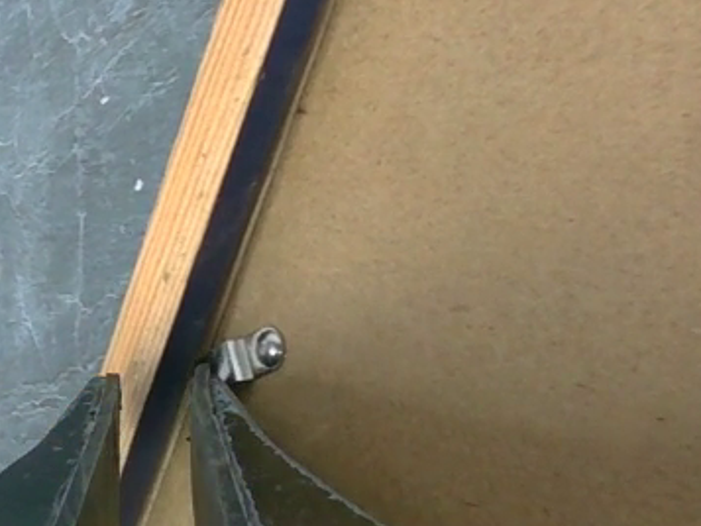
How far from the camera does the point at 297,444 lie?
0.149 metres

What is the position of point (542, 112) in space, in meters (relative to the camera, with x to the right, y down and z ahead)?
(0.025, -0.021, 0.126)

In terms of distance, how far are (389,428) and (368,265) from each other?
0.086ft

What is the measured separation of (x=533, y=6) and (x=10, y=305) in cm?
15.3

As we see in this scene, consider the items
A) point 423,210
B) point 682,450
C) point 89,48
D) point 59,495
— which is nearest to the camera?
point 59,495

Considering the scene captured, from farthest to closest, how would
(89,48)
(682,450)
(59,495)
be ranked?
1. (89,48)
2. (682,450)
3. (59,495)

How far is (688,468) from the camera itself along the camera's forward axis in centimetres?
11.3

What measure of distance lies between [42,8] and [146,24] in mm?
48

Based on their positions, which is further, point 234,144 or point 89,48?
point 89,48

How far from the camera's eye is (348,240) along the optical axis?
0.145 metres

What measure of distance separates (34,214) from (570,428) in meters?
0.147

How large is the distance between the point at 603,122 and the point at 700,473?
0.046 metres

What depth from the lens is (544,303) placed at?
0.408ft

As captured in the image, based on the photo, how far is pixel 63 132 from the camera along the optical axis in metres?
0.205

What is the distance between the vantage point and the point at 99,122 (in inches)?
7.69

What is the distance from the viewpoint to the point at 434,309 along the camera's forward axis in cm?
13.5

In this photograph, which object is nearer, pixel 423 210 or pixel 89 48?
pixel 423 210

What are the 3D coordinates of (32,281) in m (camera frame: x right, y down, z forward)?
(-0.082, 0.005, 0.210)

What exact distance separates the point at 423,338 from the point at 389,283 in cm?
1.1

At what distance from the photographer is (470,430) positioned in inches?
5.12

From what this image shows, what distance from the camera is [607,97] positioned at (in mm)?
121

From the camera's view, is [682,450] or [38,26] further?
[38,26]

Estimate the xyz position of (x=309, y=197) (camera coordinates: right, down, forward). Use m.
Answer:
(-0.008, -0.011, 0.150)
